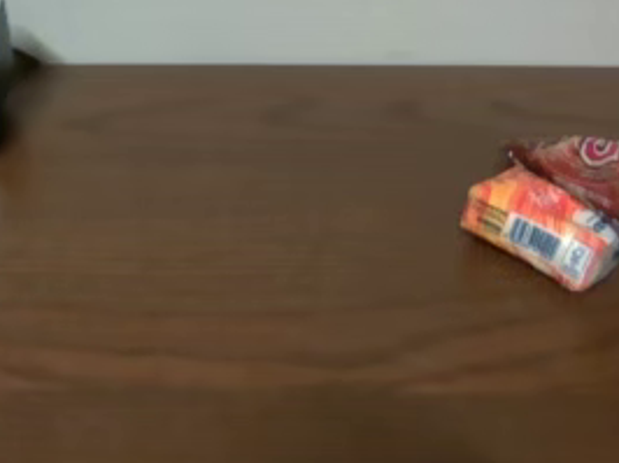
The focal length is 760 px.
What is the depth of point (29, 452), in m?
0.296
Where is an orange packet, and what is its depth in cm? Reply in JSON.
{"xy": [543, 224], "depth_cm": 37.8}
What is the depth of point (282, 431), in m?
0.305
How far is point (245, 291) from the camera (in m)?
0.378
